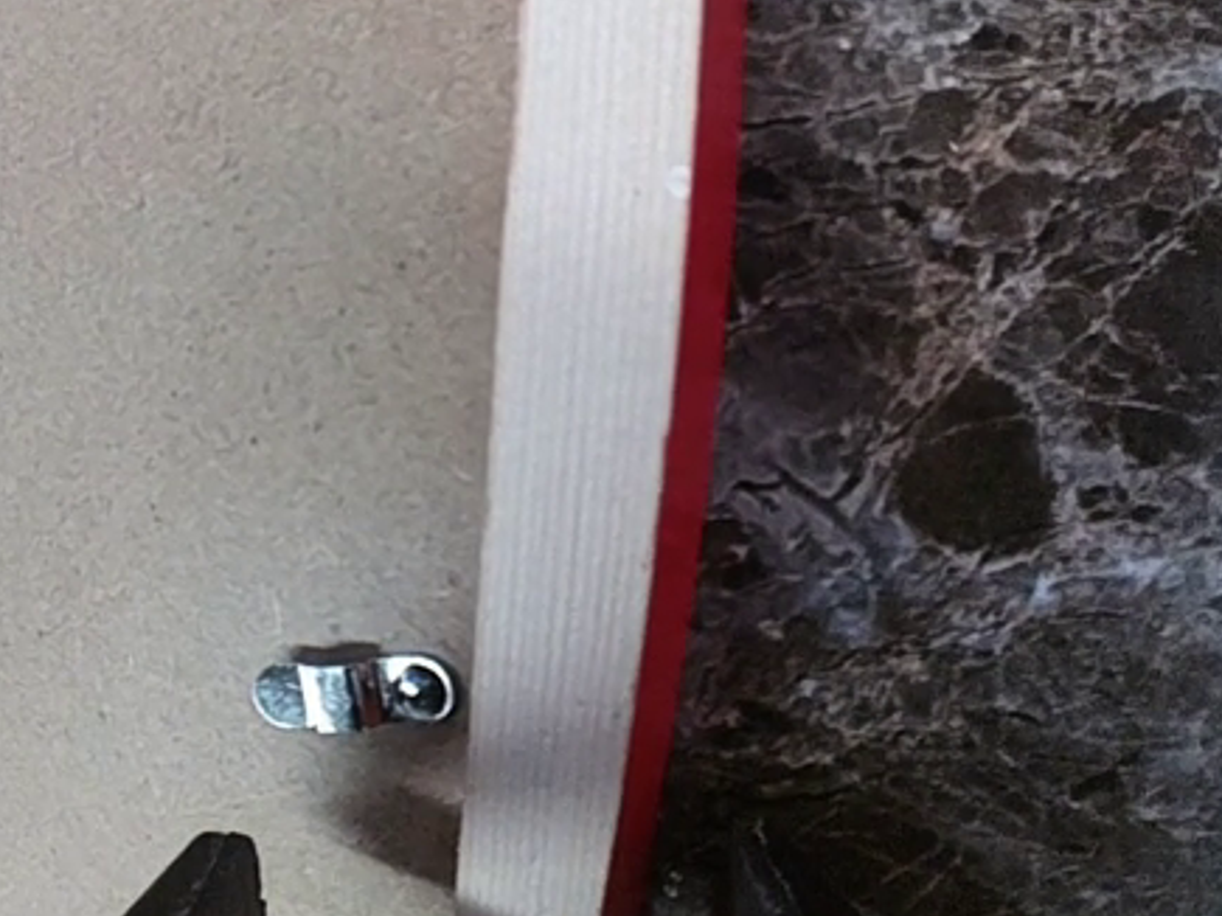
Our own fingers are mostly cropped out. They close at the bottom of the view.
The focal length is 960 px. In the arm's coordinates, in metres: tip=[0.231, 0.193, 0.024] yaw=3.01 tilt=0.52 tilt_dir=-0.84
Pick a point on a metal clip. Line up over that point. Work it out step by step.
Metal clip: at (346, 687)
Going straight down, the gripper lands at: (489, 880)
Offset right in the picture ≈ -0.017 m
Offset up in the picture ≈ 0.020 m
Picture right, in the arm's axes = (cos(yaw), sin(yaw)) = (cos(3.01), sin(3.01)) = (-0.991, 0.131)
Picture up, in the arm's axes = (-sin(yaw), cos(yaw)) = (-0.131, -0.991)
Move = offset right × picture right + offset up × picture up = -0.017 × (-0.991, 0.131) + 0.020 × (-0.131, -0.991) = (0.014, -0.022) m
Target = tip + move = (0.231, 0.193) + (0.014, -0.022) = (0.245, 0.171) m
Length of the move = √(0.014² + (-0.022)²) = 0.026 m
Already lined up (within 0.02 m)? 0.026 ≥ 0.02, so no
